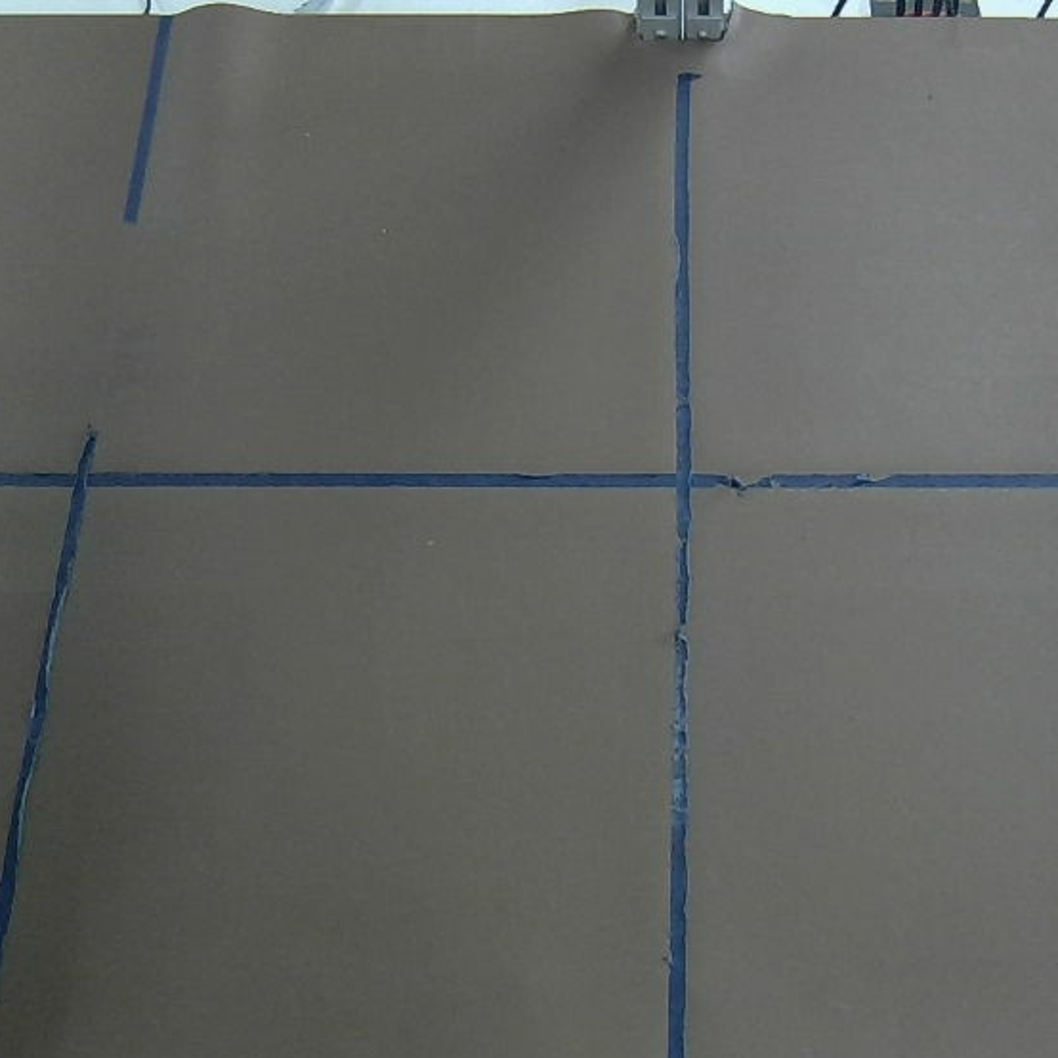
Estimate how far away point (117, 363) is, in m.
0.93
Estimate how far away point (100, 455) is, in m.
0.90
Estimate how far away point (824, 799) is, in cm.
82.4
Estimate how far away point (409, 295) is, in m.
0.94
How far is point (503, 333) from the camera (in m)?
0.94
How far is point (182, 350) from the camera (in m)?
0.93
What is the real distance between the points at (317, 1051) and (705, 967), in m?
0.23
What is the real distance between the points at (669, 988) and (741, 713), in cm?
17.5
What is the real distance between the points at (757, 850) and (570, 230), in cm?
47.3
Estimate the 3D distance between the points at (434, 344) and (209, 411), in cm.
15.9
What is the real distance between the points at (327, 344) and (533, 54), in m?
0.29
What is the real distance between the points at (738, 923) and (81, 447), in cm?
54.2
